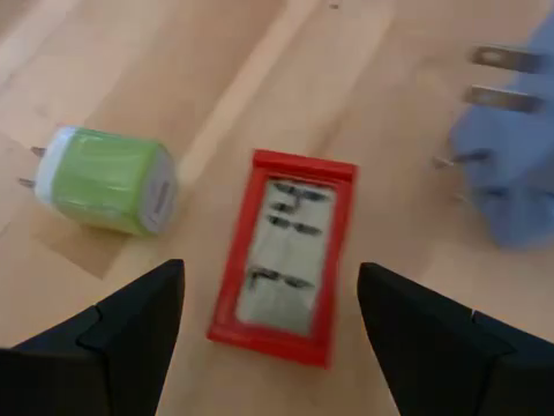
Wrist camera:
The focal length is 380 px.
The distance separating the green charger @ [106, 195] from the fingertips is six centimetres.
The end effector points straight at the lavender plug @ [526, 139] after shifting six centimetres to the right and four centimetres up.
